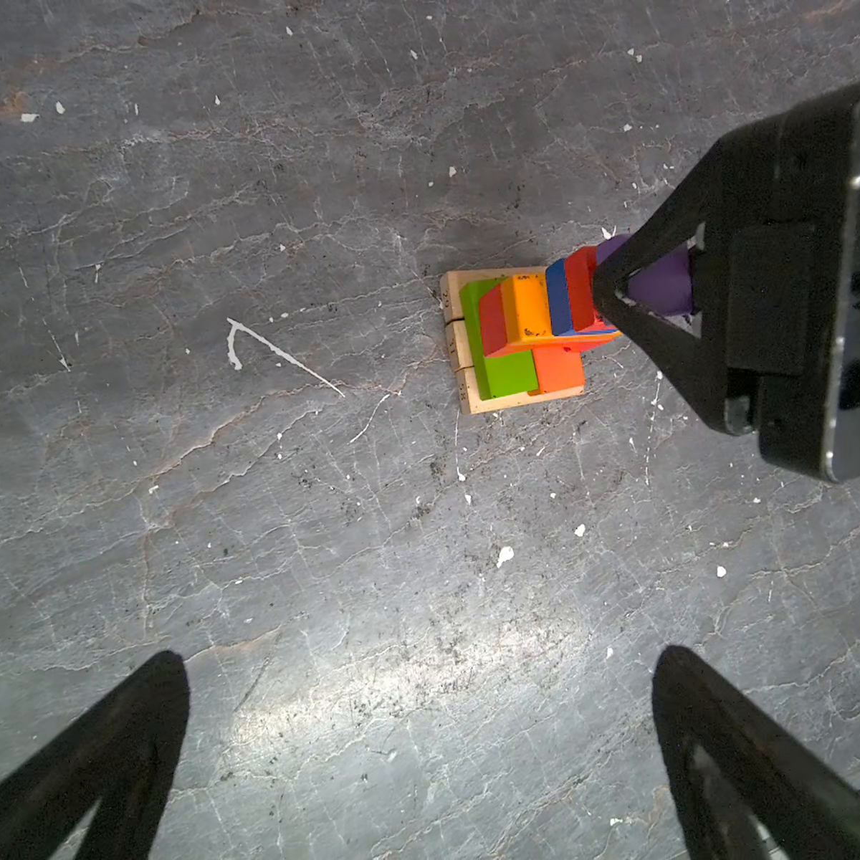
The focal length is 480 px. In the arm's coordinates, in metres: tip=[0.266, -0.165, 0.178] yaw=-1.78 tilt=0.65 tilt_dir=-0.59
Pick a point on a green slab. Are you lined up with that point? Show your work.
Green slab: pixel (507, 374)
Where the gripper would land if it went straight down: (331, 553)
Gap right in the picture ≈ 0.088 m
Gap up in the picture ≈ 0.088 m
Picture right, in the arm's axes = (cos(yaw), sin(yaw)) = (cos(-1.78), sin(-1.78)) = (-0.208, -0.978)
Picture up, in the arm's axes = (-sin(yaw), cos(yaw)) = (0.978, -0.208)
Move = gap right × picture right + gap up × picture up = 0.088 × (-0.208, -0.978) + 0.088 × (0.978, -0.208) = (0.068, -0.104) m
New position = tip + move = (0.266, -0.165) + (0.068, -0.104) = (0.334, -0.269) m
Distance to move = √(0.068² + (-0.104)²) = 0.124 m
Lined up (within 0.02 m)? 0.124 ≥ 0.02, so no
